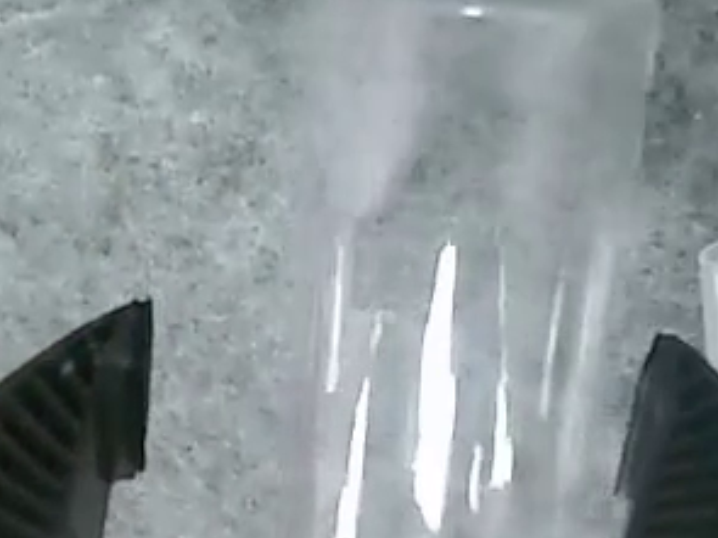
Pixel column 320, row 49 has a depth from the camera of 166 mm.
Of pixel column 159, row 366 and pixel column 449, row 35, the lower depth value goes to pixel column 449, row 35.
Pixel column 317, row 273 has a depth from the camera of 178 mm.
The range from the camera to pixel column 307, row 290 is 180 mm.
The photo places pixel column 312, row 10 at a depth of 164 mm.
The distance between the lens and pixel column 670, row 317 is 159 mm.
